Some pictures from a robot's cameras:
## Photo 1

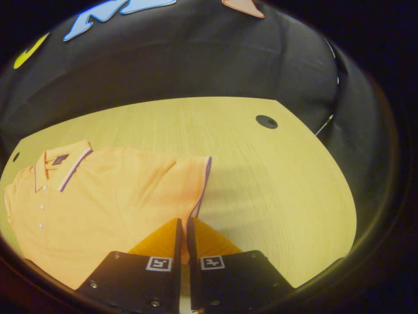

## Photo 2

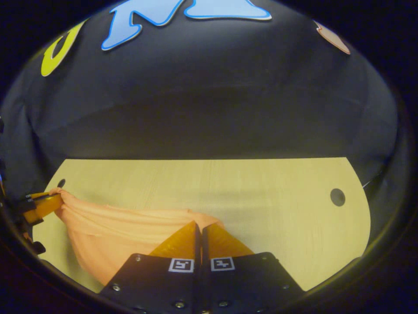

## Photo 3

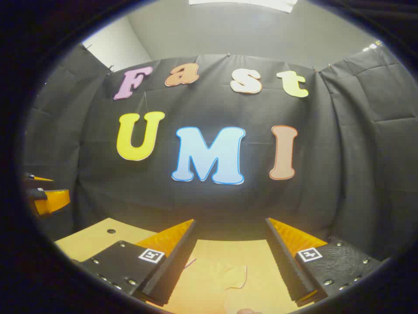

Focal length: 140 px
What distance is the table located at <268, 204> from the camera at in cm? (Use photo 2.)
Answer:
24.3 centimetres.
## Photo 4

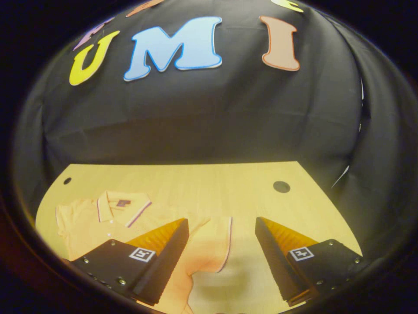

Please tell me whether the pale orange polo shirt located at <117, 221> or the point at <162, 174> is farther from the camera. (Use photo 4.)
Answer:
The point at <162, 174>.
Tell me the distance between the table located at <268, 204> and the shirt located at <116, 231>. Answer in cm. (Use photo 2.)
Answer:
31.0 centimetres.
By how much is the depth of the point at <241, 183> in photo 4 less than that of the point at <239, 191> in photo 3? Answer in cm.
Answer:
22.8 centimetres.
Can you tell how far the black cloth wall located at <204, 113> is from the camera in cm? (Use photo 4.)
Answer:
42.4 centimetres.
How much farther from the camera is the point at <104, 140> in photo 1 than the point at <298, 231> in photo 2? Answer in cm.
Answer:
3.5 centimetres.
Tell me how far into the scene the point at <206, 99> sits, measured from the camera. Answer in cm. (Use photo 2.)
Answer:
24.6 centimetres.
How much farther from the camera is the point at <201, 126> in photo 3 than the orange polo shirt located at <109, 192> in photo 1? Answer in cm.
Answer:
57.5 centimetres.
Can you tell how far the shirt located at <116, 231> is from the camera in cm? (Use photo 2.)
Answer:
19.4 centimetres.
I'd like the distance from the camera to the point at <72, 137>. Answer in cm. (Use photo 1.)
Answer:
21.9 centimetres.
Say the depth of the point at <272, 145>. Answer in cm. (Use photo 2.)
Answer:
31.1 centimetres.
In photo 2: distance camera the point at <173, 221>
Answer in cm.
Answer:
21.7 centimetres.
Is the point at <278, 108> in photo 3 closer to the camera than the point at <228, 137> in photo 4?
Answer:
No.
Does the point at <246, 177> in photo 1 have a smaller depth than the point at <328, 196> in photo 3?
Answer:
Yes.
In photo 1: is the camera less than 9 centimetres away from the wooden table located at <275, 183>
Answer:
No.
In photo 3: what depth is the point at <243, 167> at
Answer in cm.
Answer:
64.3 centimetres.
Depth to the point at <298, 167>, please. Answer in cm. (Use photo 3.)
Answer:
61.0 centimetres.
